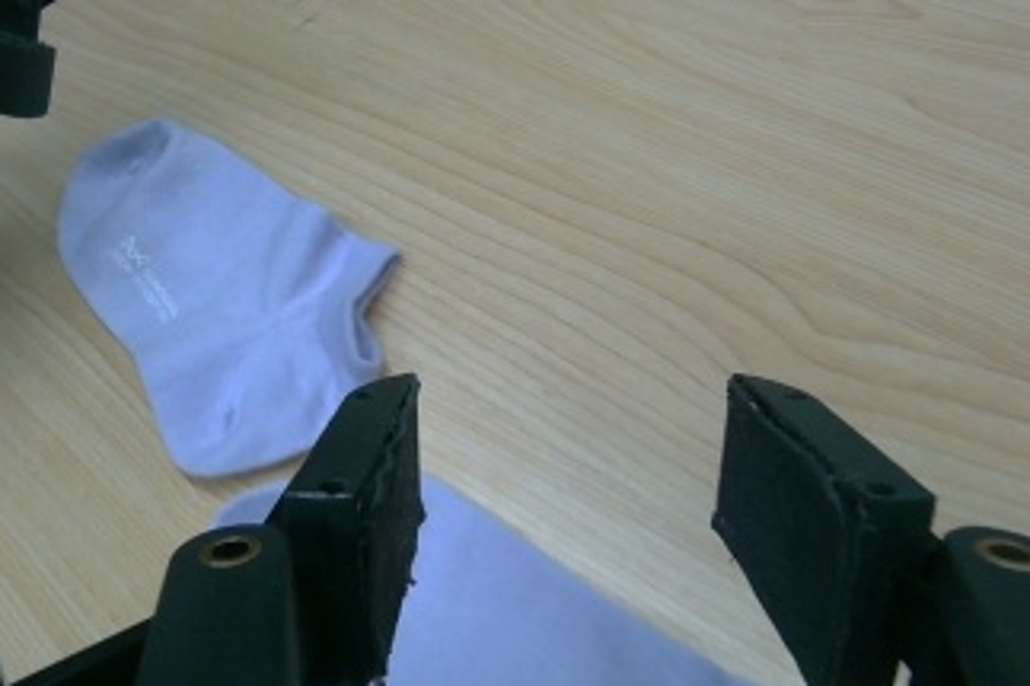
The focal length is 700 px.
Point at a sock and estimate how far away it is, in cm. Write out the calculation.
Position in the image: (228, 282)
Endpoints: (121, 341), (333, 223)
Apparent span = √((333 − 121)² + (341 − 223)²) = 243 px
True span ≈ 8.4 cm
Depth = focal length × true span / apparent span = 700 × 8.4 / 243 = 24.2 cm
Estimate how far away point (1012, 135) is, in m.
0.229
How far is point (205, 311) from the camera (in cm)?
23.6
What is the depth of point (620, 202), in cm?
24.0
